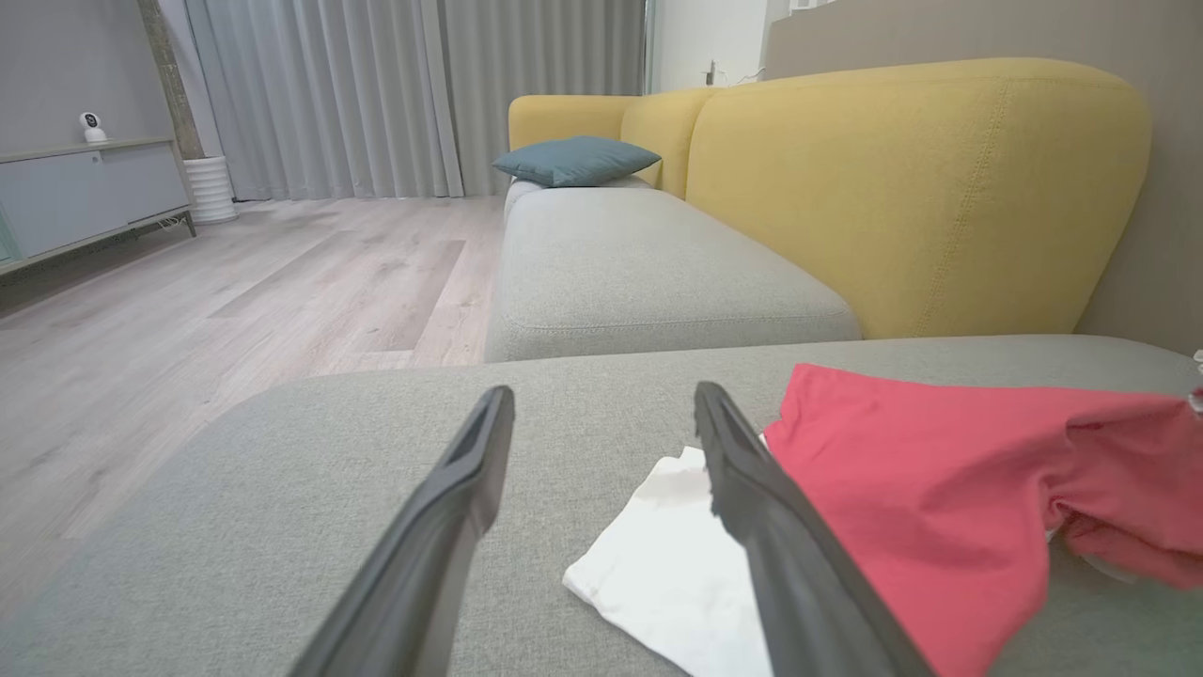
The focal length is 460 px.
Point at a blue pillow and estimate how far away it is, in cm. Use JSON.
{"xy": [583, 161], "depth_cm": 161.8}
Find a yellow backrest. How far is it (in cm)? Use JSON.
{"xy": [933, 180], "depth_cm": 59.9}
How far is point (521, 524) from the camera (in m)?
0.264
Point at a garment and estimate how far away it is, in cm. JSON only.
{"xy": [942, 471], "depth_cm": 21.1}
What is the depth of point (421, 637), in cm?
5.8
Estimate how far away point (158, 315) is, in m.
1.459
